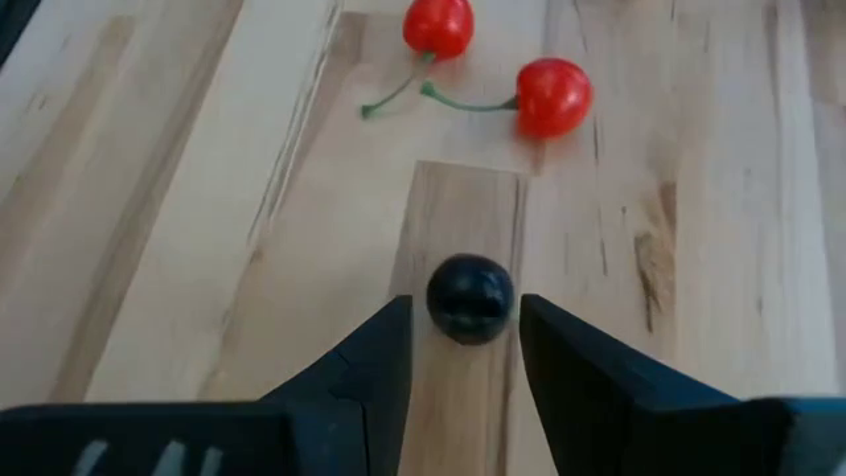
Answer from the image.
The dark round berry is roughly 2.4 cm across.
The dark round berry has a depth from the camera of 11.7 cm.
